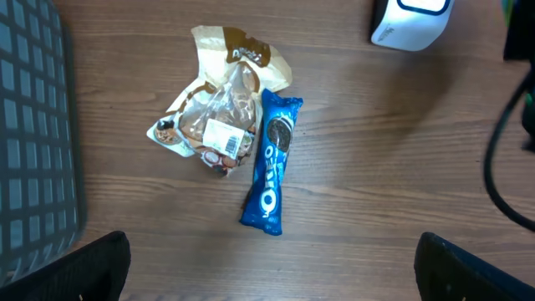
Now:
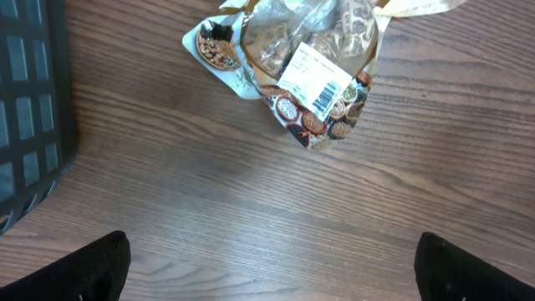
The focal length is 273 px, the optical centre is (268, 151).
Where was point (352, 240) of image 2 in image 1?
[292, 245]
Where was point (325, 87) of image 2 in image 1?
[229, 139]
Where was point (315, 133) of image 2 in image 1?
[231, 166]
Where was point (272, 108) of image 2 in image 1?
[202, 157]
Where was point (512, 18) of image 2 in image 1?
[337, 80]
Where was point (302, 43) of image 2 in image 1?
[209, 119]
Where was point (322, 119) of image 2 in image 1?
[233, 158]
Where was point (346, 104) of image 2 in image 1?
[246, 146]
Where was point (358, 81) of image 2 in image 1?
[249, 132]
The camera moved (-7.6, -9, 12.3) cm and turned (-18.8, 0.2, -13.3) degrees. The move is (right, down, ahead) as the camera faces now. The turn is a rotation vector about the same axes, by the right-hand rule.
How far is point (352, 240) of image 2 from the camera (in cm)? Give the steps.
Match in image 1: (292, 245)
Lens distortion: small
Corrected for the turn = (292, 245) rotated by (18.8, -0.2, 13.3) degrees = (279, 155)
Disparity in y = 155 − 240 = -85 px
Pixels from centre = 155 − 151 = 4 px
Depth = (focal length × move down − pixels from centre × move ahead) / disparity = (273 × (-9) − 4 × 12.3) / (-85) = (-2457 − 49.2) / (-85) = -2506.2 / (-85) = 29.5 cm
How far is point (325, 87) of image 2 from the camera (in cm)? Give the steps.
Match in image 1: (229, 139)
Lens distortion: small
Corrected for the turn = (229, 139) rotated by (18.8, -0.2, 13.3) degrees = (240, 35)
Disparity in x = 240 − 325 = -85 px
Pixels from centre = 240 − 268 = -28 px
Depth = (focal length × move right − pixels from centre × move ahead) / disparity = (273 × (-7.6) − (-28) × 12.3) / (-85) = (-2074.8 − (-344.4)) / (-85) = -1730.4 / (-85) = 20.4 cm
